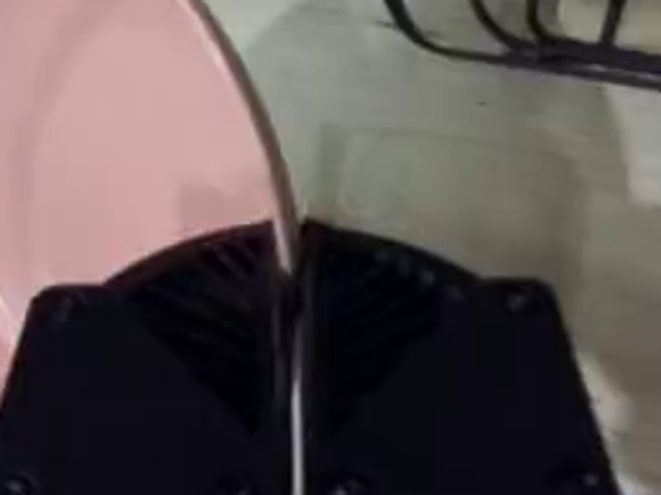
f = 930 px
What's the 3D distance the spot at (417, 88) to the spot at (149, 14) (millimeters)? Answer: 177 millimetres
What's the 3D distance the spot at (514, 335) to the spot at (16, 220) (millimeters)? Answer: 142 millimetres
What's the 3D distance the spot at (570, 179) to the spot at (284, 95) (millimeters)? Answer: 126 millimetres
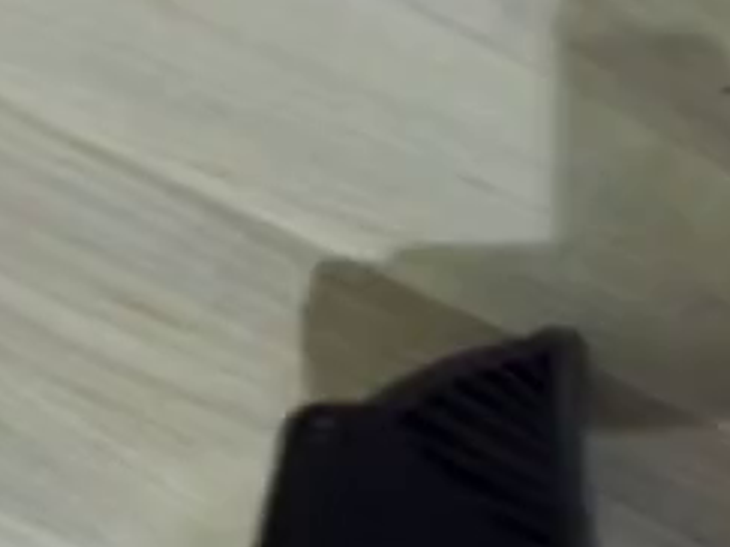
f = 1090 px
What's the 3D distance the spot at (175, 235) to the spot at (334, 323) (millimeters)? Answer: 32 millimetres
What's the 3D distance the spot at (325, 61) to the spot at (653, 386) (millimeters)? Answer: 85 millimetres
What's the 3D distance the spot at (199, 344) to the spot at (172, 353) (millimeters)? Answer: 5 millimetres
